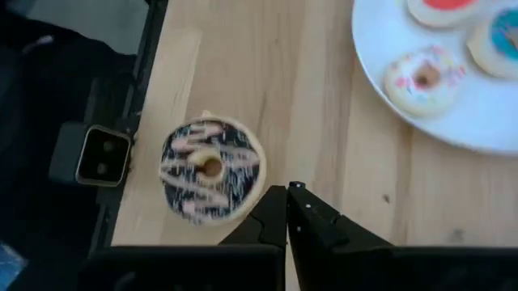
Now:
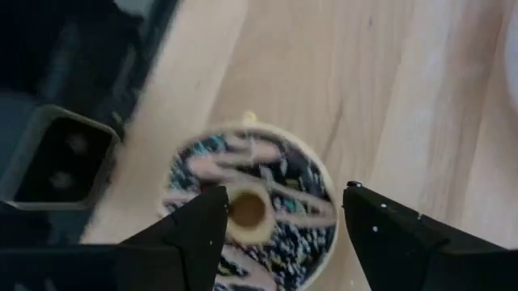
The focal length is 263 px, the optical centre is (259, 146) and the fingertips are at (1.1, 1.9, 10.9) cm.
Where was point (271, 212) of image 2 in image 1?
[221, 163]
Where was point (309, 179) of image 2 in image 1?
[239, 139]
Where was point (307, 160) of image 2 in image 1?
[237, 129]
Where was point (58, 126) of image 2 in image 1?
[93, 135]
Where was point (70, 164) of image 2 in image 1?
[106, 159]
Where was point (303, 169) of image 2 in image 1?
[235, 135]
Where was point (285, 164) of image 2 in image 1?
[224, 134]
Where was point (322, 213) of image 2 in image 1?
[249, 157]
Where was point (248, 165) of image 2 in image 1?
[204, 138]
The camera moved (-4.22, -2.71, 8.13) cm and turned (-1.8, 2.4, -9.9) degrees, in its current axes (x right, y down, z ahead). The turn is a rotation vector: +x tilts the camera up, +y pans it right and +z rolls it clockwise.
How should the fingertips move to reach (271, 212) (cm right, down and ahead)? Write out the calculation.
Match in image 1: (221, 163)
Lens distortion: small
Corrected for the turn = (221, 163) rotated by (1.8, -2.4, 9.9) degrees = (208, 147)
Shift in y = 147 - 212 = -65 px
Pixels from centre = 147 - 146 = 1 px
Depth = (focal length · move down - pixels from centre · move ahead) / shift = (263 · (-2.71) - 1 · 8.13) / (-65) = (-712.73 - 8.13) / (-65) = -720.86 / (-65) = 11.1 cm
Right of the camera = (x - centre x) · depth / focal length = (271 - 259) · 11.1 / 263 = 0.5 cm
Down from the camera = (y - centre y) · depth / focal length = (212 - 146) · 11.1 / 263 = 2.8 cm
From the fingertips = (right, down, depth) - fingertips = (0.5, 2.8, 11.1) - (1.1, 1.9, 10.9) = (-0.6, 0.9, 0.2) cm
Between the fingers? yes
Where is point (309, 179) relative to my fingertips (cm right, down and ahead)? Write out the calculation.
Match in image 1: (239, 139)
Lens distortion: small
Corrected for the turn = (239, 139) rotated by (1.8, -2.4, 9.9) degrees = (230, 126)
Shift in x = 230 - 309 = -79 px
Pixels from centre = 230 - 259 = -29 px
Depth = (focal length · move right - pixels from centre · move ahead) / shift = (263 · (-4.22) - (-29) · 8.13) / (-79) = (-1109.86 - (-235.77)) / (-79) = -874.09 / (-79) = 11.1 cm
Right of the camera = (x - centre x) · depth / focal length = (309 - 259) · 11.1 / 263 = 2.1 cm
Down from the camera = (y - centre y) · depth / focal length = (179 - 146) · 11.1 / 263 = 1.4 cm
From the fingertips = (right, down, depth) - fingertips = (2.1, 1.4, 11.1) - (1.1, 1.9, 10.9) = (1.0, -0.5, 0.2) cm
Between the fingers? yes
